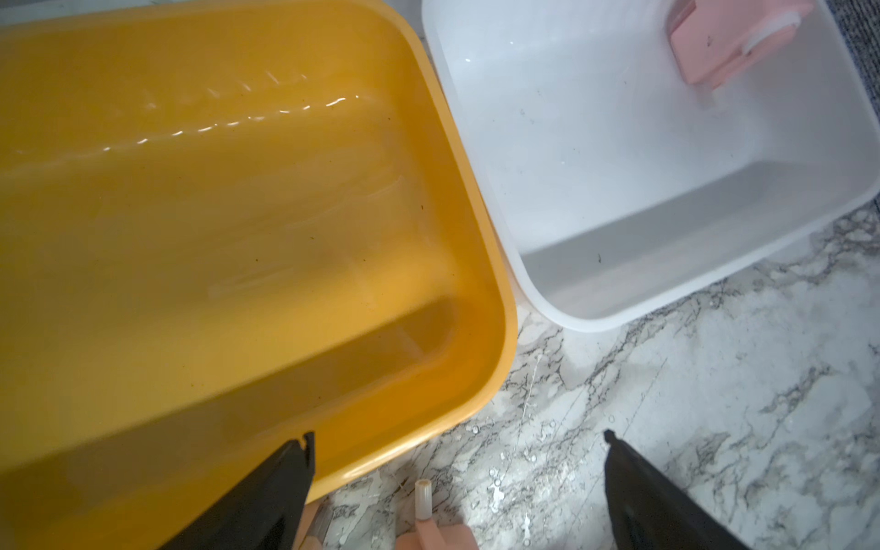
The lateral offset of the pink sharpener at (725, 35) from the gripper fingertips is 23.0 centimetres right.
For the arm to point straight at the pink sharpener at (725, 35), its up/down shift in the gripper's own frame is 14.3 centimetres up.
From where the picture was taken, the pink sharpener at (725, 35) is about 25.7 centimetres away.
